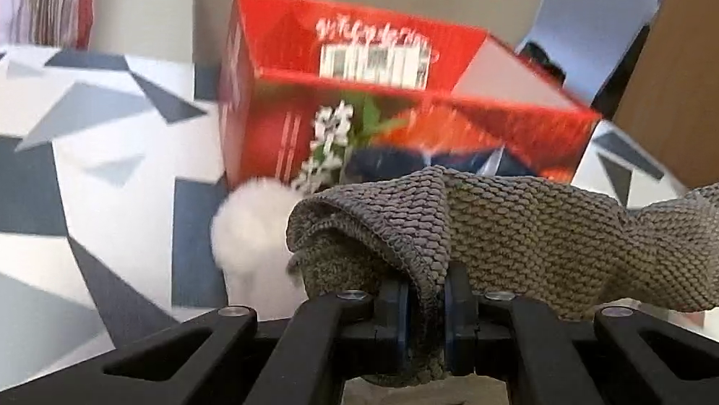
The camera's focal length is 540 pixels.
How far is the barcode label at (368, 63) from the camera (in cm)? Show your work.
Real size ~ 11.9 cm
Edges: (320, 60), (428, 67)
Apparent size = sqrt((428 - 320)**2 + (67 - 60)**2) = 108 px
Depth = focal length * real size / apparent size = 540 * 11.9 / 108 = 59.5 cm
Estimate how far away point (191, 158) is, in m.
0.421
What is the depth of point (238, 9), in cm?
43.0
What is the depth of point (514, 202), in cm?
14.6
